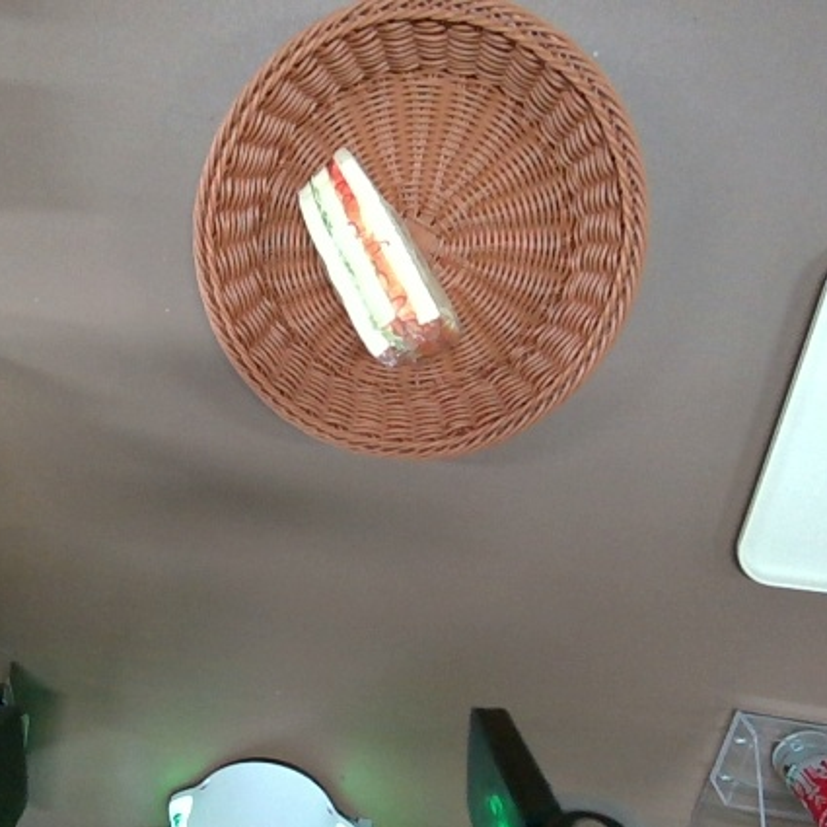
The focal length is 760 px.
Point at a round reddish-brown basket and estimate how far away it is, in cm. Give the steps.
Location: (487, 127)
Edges: (195, 228), (645, 228)
Apparent size = 645 − 195 = 450 px
Actual size ≈ 29.0 cm
Depth = focal length × actual size ÷ apparent size = 760 × 29.0 ÷ 450 = 49.0 cm
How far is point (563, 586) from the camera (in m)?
0.633
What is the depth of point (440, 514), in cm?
62.2
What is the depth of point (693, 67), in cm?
48.9
